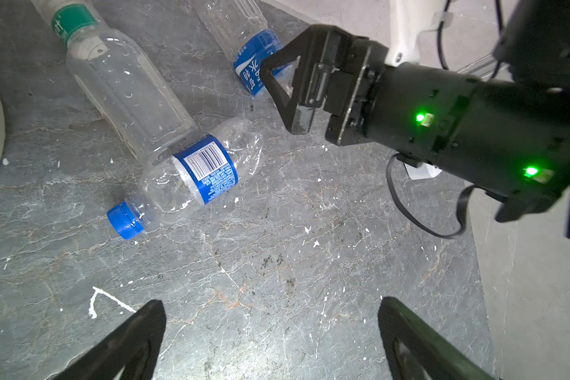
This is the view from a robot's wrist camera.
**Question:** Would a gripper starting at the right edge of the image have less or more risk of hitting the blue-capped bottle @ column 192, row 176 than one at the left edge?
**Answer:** less

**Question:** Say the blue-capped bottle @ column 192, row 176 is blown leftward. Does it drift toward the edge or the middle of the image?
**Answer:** the edge

